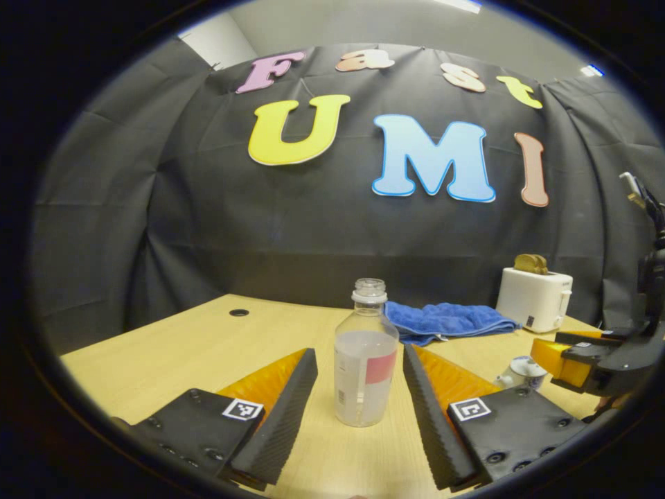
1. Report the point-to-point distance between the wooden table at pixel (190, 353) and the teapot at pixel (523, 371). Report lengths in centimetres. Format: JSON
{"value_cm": 54.1}
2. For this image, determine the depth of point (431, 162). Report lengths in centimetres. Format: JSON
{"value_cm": 55.3}
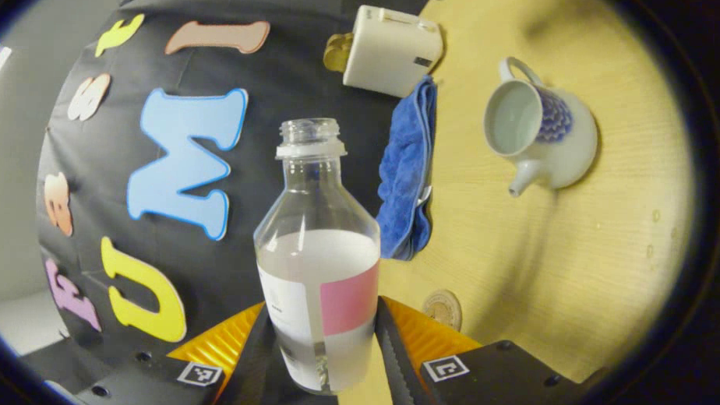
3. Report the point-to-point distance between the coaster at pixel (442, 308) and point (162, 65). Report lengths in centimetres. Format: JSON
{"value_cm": 90.2}
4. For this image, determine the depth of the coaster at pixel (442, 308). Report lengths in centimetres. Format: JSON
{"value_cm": 27.6}
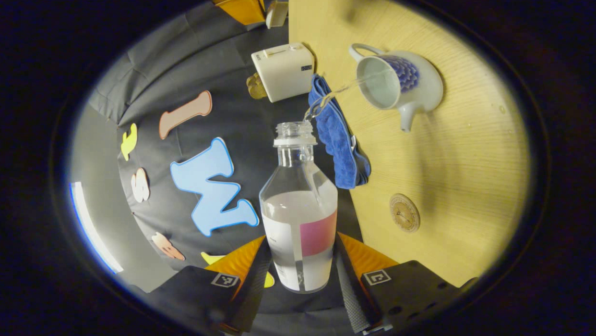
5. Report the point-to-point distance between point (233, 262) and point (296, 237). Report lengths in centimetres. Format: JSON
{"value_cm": 5.3}
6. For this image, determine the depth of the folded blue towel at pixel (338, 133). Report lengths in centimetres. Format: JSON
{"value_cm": 39.0}
